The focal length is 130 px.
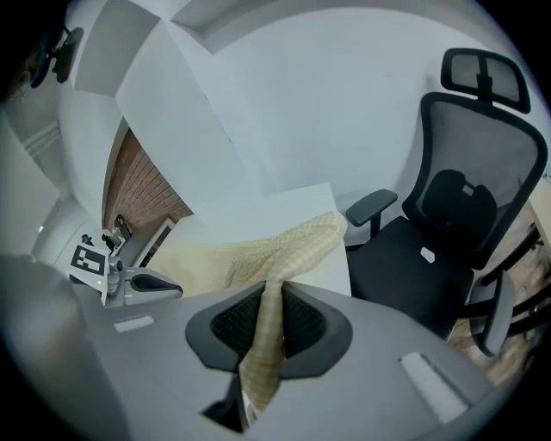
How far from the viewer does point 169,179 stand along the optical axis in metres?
0.487

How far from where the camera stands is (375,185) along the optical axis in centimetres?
53.5

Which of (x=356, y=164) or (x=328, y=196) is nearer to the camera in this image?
(x=328, y=196)

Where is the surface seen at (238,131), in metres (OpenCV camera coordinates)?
(-0.119, -0.288, 0.378)

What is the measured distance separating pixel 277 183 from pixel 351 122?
416 mm

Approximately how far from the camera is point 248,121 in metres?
0.436

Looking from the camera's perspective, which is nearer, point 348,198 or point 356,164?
point 356,164

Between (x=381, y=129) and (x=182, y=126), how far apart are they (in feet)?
2.383

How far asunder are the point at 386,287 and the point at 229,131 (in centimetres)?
74.5

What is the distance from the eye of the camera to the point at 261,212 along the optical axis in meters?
0.397

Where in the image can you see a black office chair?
(465, 199)

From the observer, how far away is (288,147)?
1.634ft

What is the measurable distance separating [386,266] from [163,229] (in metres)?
1.535

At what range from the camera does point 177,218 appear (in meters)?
1.034

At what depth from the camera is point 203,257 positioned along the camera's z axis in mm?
317

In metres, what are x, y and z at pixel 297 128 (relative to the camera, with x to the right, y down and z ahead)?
(0.088, -0.343, 0.440)

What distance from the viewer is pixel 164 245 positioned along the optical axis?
0.526 metres

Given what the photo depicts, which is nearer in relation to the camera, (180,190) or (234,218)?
(234,218)
